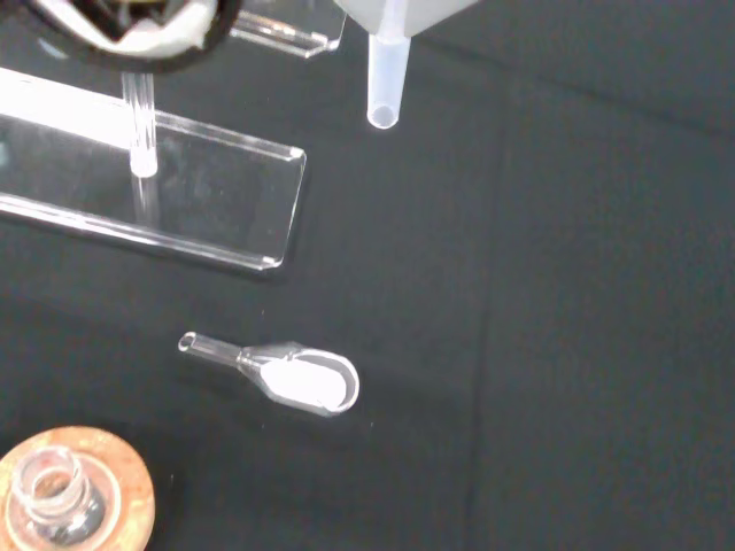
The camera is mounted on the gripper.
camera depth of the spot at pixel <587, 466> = 450 mm
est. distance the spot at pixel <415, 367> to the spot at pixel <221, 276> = 137 mm
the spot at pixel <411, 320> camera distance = 465 mm
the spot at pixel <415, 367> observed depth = 450 mm
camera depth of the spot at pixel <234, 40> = 534 mm
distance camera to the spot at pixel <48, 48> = 486 mm
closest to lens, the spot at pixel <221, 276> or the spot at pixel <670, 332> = the spot at pixel <221, 276>
